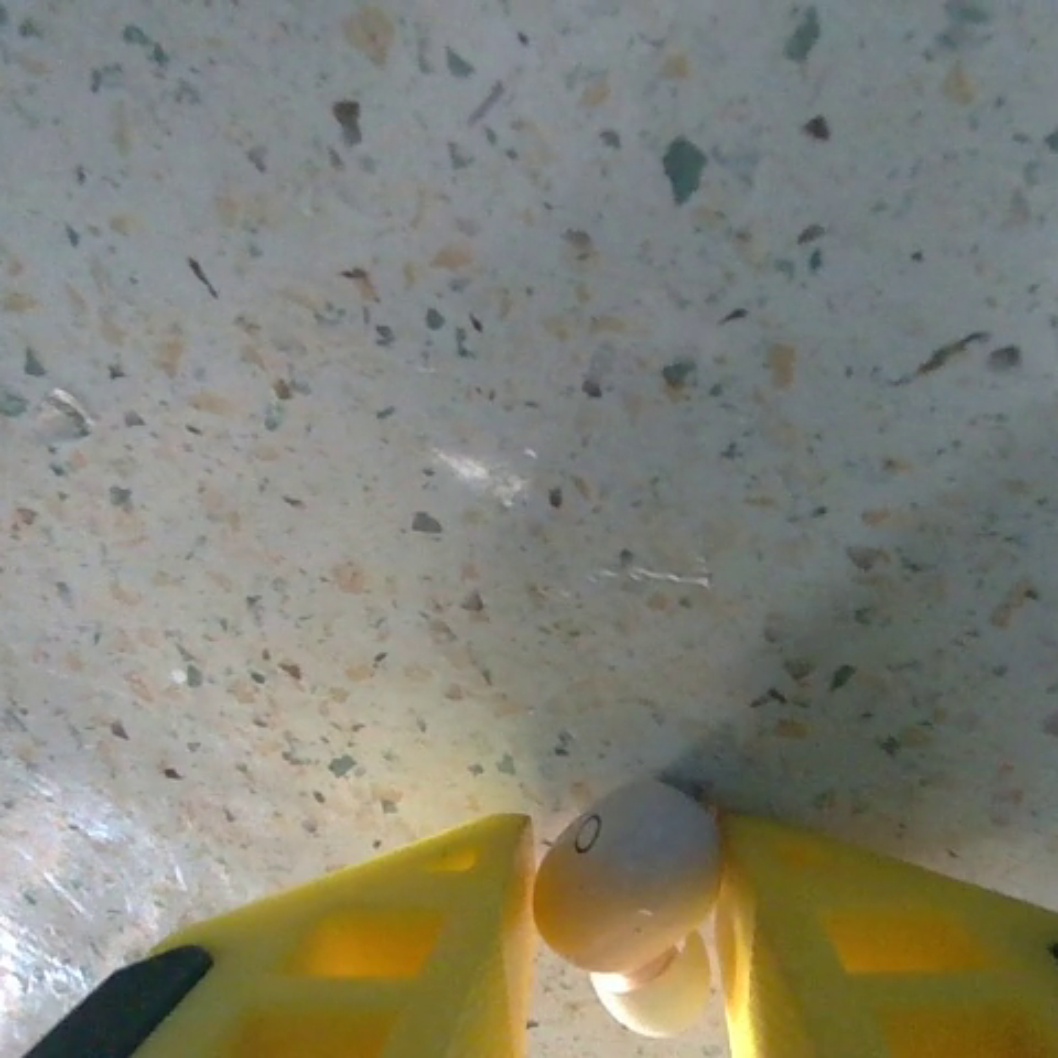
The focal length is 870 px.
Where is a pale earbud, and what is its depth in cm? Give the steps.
Position in the image: (620, 865)
Endpoints: (534, 893), (713, 915)
Apparent span = sqrt((713 - 534)^2 + (915 - 893)^2) = 180 px
Physical span ≈ 1.8 cm
Depth = focal length * physical span / apparent span = 870 * 1.8 / 180 = 8.7 cm
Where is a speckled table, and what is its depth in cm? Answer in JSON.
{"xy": [567, 331], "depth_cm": 7.3}
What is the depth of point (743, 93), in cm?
6.3
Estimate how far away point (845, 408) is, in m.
0.070
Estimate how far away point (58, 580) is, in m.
0.099
